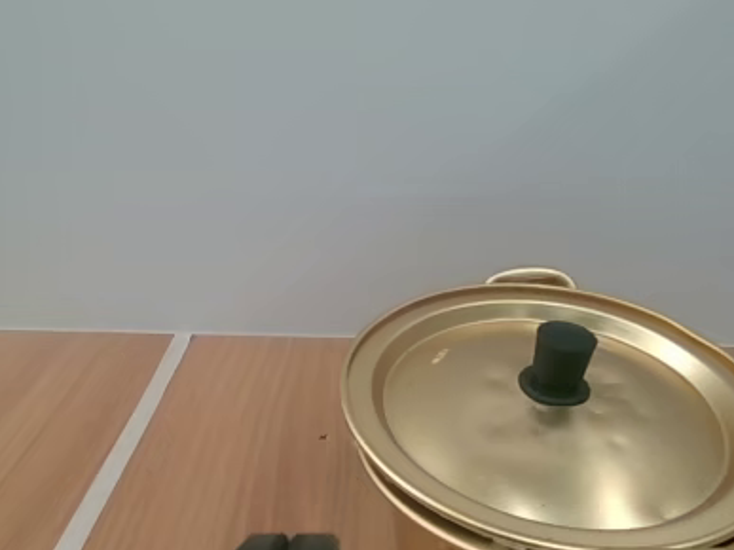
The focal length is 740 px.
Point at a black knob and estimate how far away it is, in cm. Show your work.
Pixel: (560, 361)
Opposite edges: (552, 404), (562, 321)
Span in pixels = sqrt((562 - 552)^2 + (404 - 321)^2) = 84 px
Actual span ≈ 3.2 cm
Distance from the camera = focal length * actual span / span in pixels = 740 * 3.2 / 84 = 28.2 cm
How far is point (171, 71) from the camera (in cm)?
41.7
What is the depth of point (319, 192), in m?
0.450
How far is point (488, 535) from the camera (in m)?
0.230
